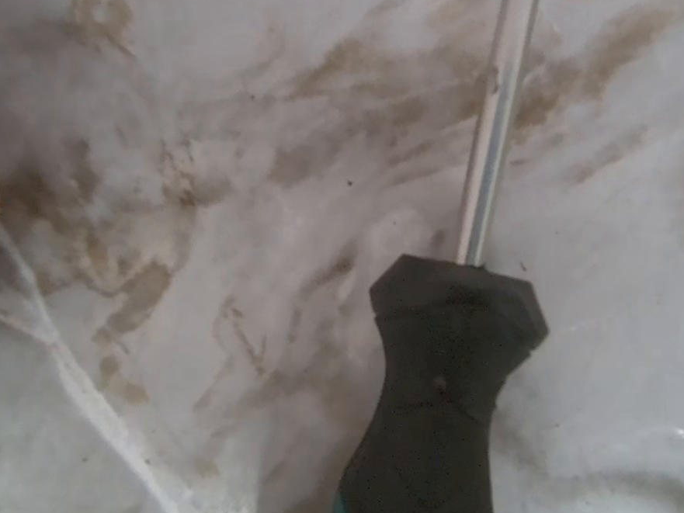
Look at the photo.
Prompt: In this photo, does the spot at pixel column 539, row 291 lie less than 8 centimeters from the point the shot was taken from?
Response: no

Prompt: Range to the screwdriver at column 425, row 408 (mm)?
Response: Estimated at 81 millimeters.

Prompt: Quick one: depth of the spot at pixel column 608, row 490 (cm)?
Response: It's 10.2 centimeters away.

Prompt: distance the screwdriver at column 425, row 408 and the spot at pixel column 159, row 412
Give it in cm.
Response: Straight line: 5.8 centimeters.

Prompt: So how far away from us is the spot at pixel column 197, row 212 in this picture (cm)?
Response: About 10.4 centimeters from the camera.

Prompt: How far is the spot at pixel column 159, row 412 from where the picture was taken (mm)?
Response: About 108 millimeters from the camera.

